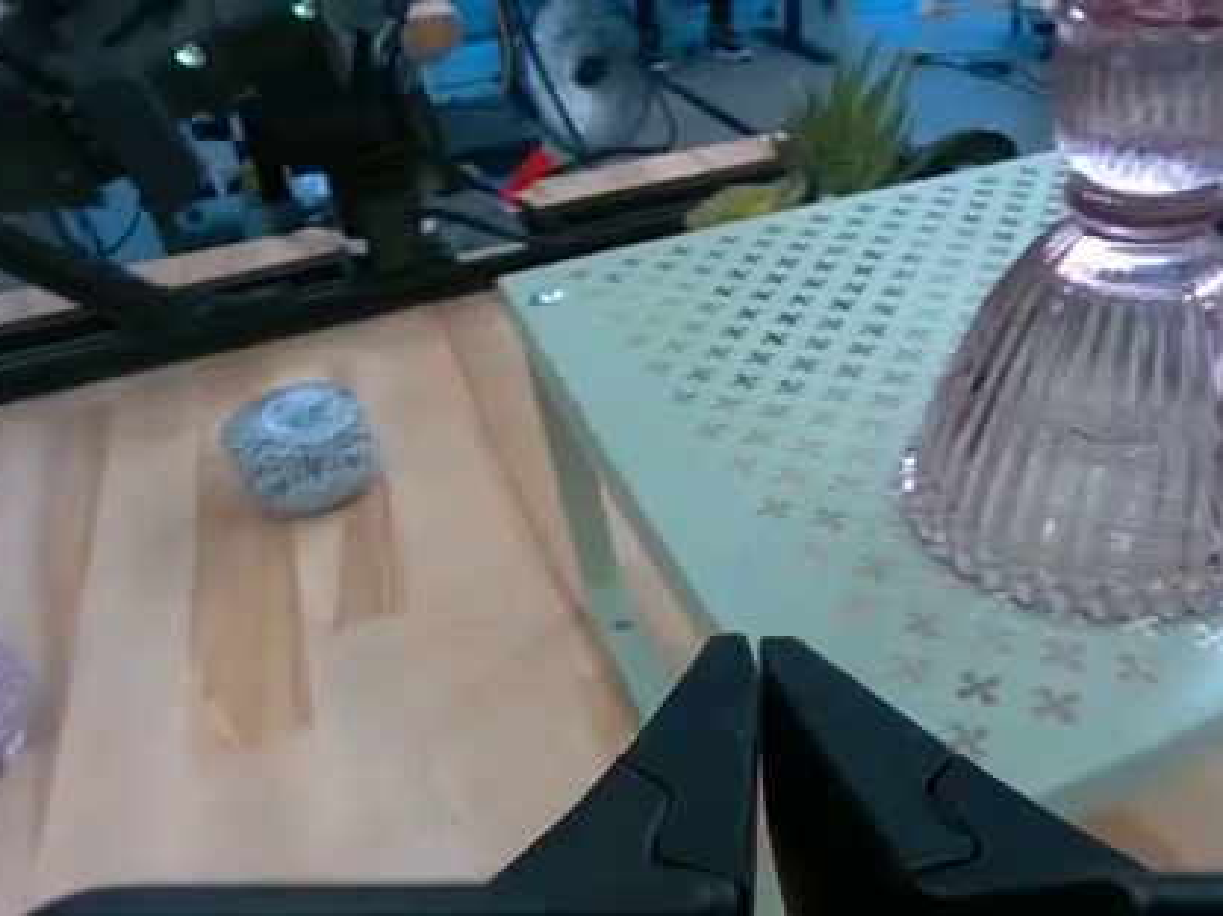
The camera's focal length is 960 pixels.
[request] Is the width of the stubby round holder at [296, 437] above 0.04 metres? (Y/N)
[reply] Y
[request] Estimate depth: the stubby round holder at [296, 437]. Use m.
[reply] 0.415
